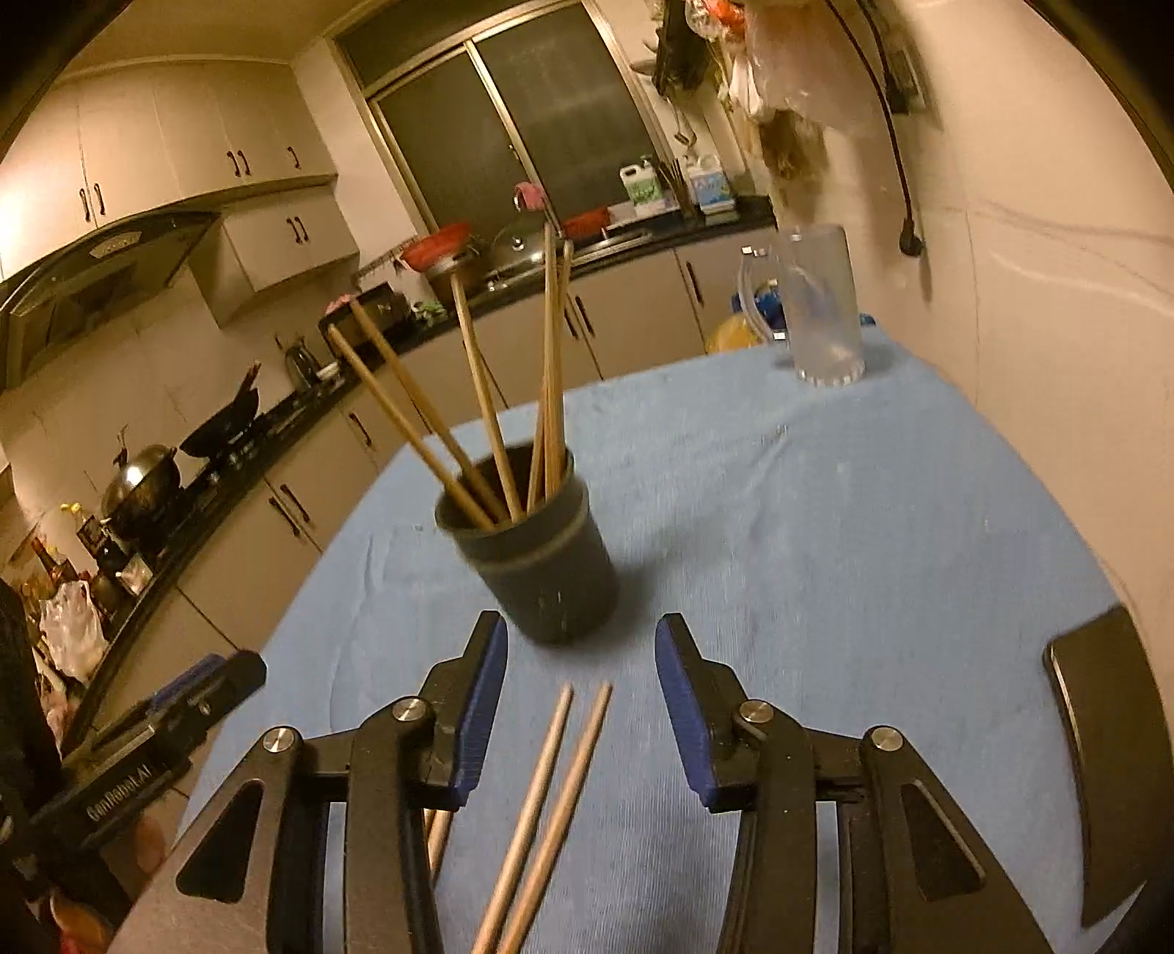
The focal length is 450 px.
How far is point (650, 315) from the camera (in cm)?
133.3
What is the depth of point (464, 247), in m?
1.577
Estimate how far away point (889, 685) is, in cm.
16.6
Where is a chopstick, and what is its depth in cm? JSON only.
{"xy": [430, 461], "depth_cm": 24.5}
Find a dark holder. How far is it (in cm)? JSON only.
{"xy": [548, 571], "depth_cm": 23.1}
